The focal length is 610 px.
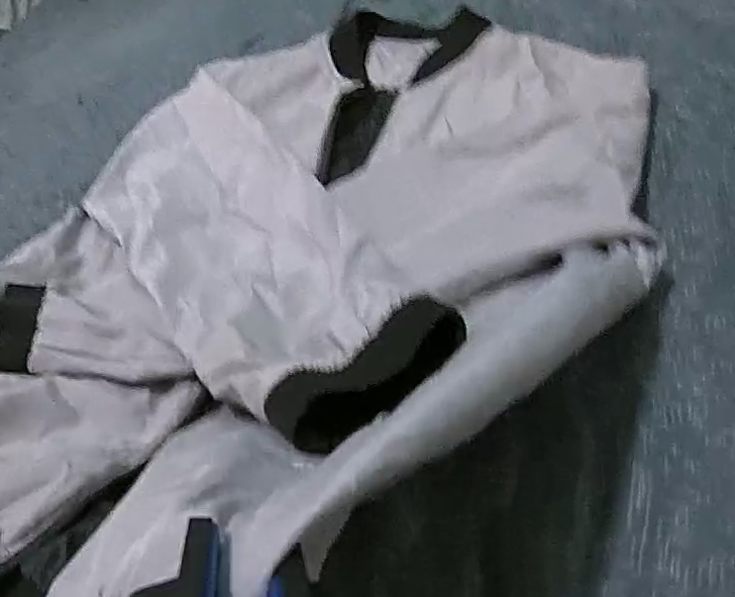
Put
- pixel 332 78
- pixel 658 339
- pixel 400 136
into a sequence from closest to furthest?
pixel 658 339 → pixel 400 136 → pixel 332 78

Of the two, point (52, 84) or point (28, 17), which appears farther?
point (28, 17)

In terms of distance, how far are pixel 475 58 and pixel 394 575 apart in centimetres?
42.7

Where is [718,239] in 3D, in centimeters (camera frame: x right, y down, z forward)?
(23.0, -4.5, 34.9)

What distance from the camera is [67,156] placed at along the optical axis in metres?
0.648

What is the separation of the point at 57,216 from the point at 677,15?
26.50 inches

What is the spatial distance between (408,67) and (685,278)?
1.034 ft

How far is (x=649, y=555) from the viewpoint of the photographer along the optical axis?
0.786ft

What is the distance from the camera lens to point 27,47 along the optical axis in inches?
41.93

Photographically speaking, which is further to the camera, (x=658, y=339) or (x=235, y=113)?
(x=235, y=113)

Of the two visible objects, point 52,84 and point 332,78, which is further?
point 52,84

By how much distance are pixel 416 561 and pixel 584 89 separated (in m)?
0.358

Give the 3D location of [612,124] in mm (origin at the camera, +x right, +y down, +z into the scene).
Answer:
(178, -126, 401)

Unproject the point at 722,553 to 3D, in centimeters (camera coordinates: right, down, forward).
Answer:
(16.9, 10.5, 22.8)

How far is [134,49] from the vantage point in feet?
2.658

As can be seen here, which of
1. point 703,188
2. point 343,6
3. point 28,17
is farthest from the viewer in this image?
point 28,17

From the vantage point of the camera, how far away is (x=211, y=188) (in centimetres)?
44.8

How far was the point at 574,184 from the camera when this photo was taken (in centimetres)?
35.5

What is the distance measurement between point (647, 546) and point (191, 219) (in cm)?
35.7

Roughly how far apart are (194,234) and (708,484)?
1.161 feet

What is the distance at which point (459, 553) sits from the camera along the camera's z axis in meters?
0.262

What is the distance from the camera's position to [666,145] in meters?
0.418

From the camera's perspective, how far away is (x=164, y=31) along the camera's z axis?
2.675ft
